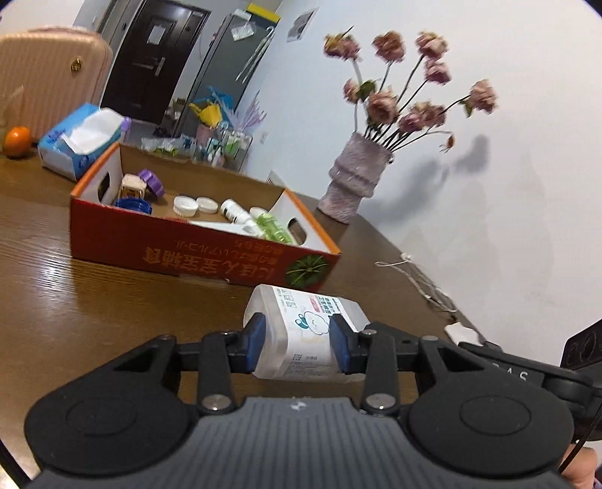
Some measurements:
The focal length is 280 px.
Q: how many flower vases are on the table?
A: just one
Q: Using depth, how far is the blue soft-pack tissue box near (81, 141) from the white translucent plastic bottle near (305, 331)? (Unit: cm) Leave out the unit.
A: 44.3
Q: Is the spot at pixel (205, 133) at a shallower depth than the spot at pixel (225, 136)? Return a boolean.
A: False
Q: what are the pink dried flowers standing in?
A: a textured pinkish vase
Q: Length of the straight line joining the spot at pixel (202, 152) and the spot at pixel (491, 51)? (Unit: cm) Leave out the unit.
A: 230.4
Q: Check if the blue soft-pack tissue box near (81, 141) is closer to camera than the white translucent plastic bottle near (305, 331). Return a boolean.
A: False
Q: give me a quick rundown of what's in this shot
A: A black two-jaw gripper holds a white translucent container over a brown wooden table, with a red cardboard box of small items, a tissue pack and a vase of dried flowers behind it.
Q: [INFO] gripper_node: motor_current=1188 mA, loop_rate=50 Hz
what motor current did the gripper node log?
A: The gripper node logged a motor current of 1188 mA.
